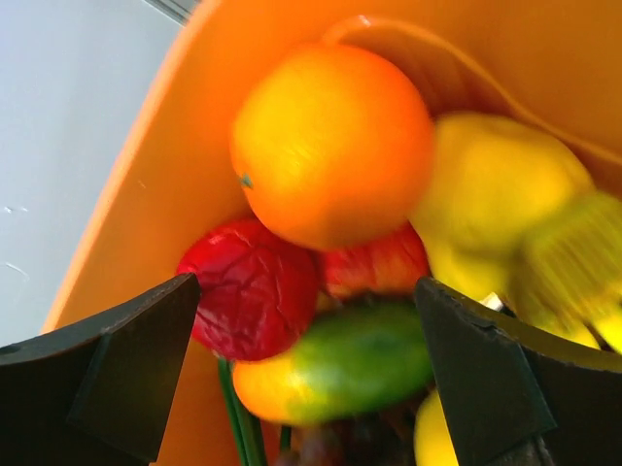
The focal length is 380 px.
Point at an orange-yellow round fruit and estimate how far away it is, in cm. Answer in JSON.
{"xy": [331, 140], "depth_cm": 11.9}
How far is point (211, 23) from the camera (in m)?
0.125
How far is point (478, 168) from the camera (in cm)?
14.0
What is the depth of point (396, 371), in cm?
17.0
